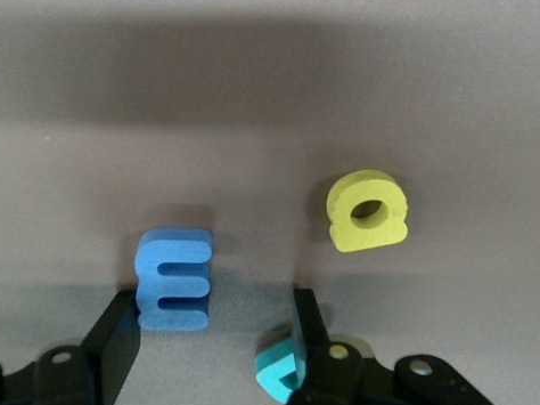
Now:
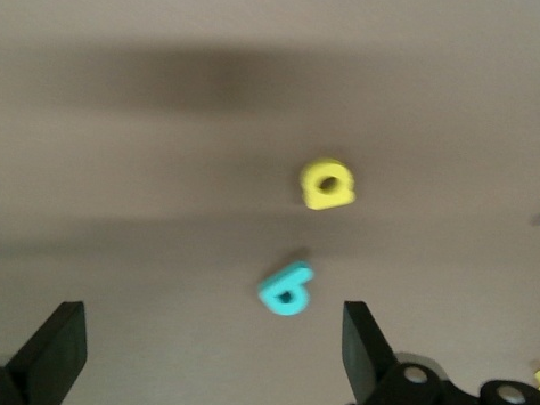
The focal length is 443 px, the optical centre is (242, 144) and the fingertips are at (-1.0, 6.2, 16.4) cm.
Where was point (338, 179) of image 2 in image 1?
[385, 205]
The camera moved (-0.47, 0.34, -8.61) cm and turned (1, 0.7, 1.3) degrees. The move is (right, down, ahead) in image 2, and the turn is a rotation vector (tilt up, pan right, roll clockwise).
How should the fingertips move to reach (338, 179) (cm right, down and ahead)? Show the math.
Same point in image 1: (385, 205)
Lens distortion: small
Without the rotation = (385, 205) rotated by (-1, -0.7, -1.3) degrees = (381, 209)
Parallax in x = 381 - 338 = 43 px
Pixels from centre = 381 - 242 = 139 px
Depth = (focal length · move right - pixels from centre · move ahead) / parallax = (443 · (-0.47) - 139 · (-8.61)) / 43 = (-208.21 - (-1196.79)) / 43 = 988.58 / 43 = 23.0 cm
Right of the camera = (x - centre x) · depth / focal length = (338 - 242) · 23.0 / 443 = 5.0 cm
Down from the camera = (y - centre y) · depth / focal length = (179 - 144) · 23.0 / 443 = 1.8 cm
Offset = (right, down, depth) - fingertips = (5.0, 1.8, 23.0) - (-1.0, 6.2, 16.4) = (6.0, -4.4, 6.6) cm
Between the fingers? no
